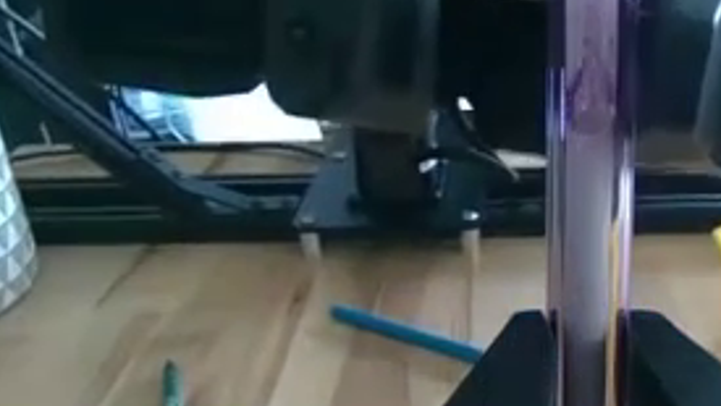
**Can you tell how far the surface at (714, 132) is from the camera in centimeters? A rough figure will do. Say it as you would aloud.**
thirteen centimetres

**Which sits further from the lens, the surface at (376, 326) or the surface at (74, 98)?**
the surface at (74, 98)

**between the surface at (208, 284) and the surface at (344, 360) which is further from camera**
the surface at (208, 284)

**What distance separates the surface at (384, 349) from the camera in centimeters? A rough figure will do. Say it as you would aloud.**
forty-eight centimetres

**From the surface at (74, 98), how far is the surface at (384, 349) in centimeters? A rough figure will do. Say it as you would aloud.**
twenty-eight centimetres

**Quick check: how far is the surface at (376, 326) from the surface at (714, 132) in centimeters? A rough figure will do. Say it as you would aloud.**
thirty-seven centimetres

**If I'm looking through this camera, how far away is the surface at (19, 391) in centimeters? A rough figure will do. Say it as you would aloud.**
forty-eight centimetres

